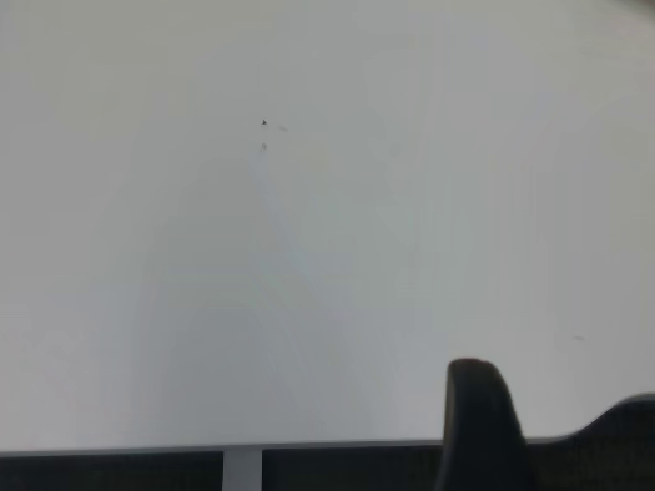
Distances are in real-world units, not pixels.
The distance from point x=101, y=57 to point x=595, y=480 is 103.5 centimetres.
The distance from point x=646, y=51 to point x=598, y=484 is 86.7 centimetres.
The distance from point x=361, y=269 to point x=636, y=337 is 18.2 centimetres.
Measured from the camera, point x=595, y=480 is 124.7 centimetres away.
